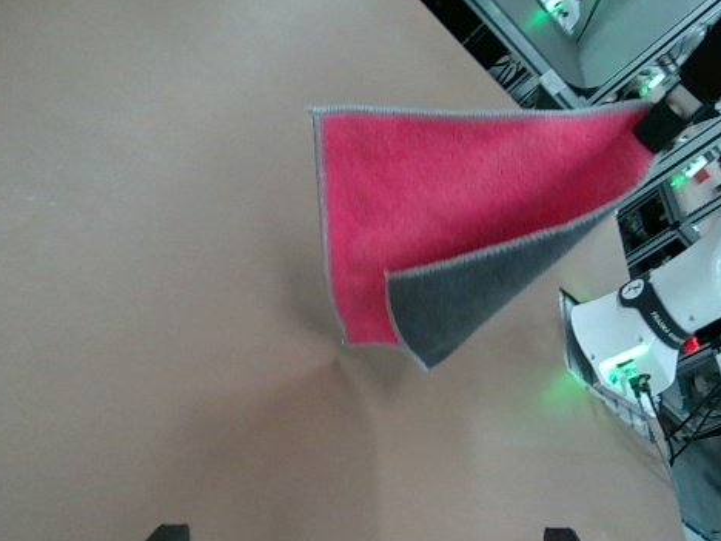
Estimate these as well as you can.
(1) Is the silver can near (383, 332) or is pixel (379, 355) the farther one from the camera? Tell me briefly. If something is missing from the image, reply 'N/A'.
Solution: N/A
(2) Estimate the distance that separates pixel (382, 43) and the towel near (450, 199). Tell me briefly. If something is missing from the image, reply 'N/A'.
Solution: 28.4 inches or so.
